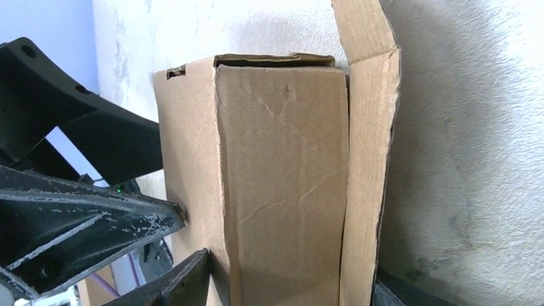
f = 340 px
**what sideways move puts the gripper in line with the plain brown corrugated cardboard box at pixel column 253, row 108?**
Left by 7 millimeters.

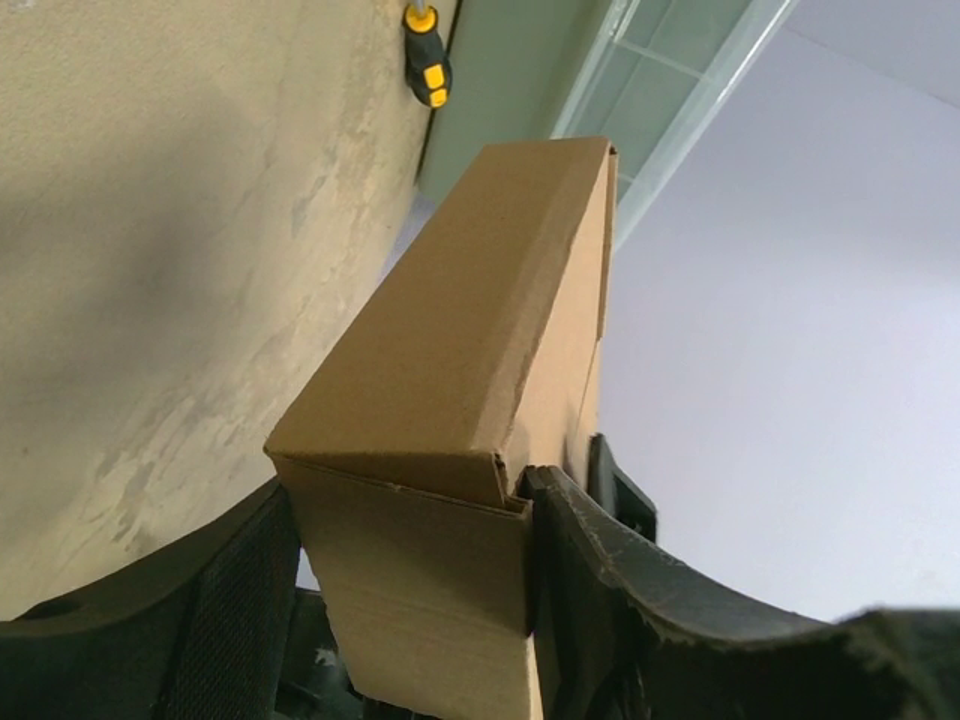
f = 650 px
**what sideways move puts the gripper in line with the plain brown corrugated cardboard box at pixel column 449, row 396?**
Right by 6 millimeters.

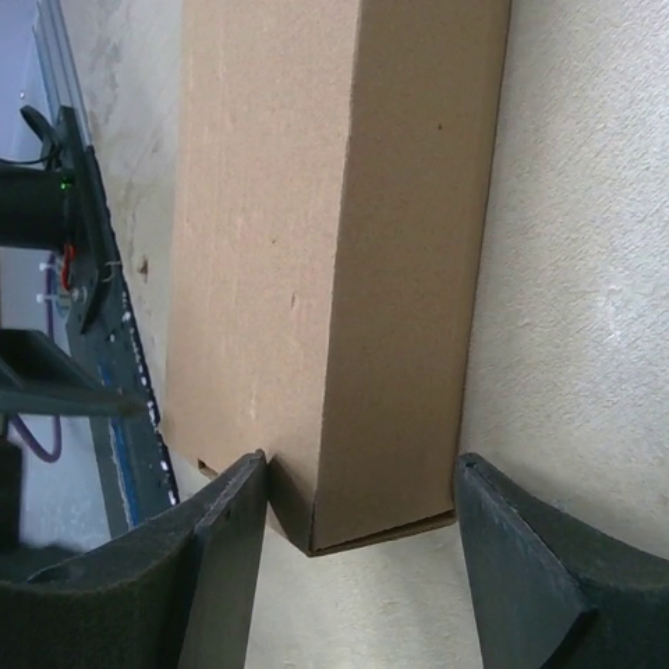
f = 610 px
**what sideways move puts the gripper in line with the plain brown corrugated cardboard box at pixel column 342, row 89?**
Left by 4 millimeters.

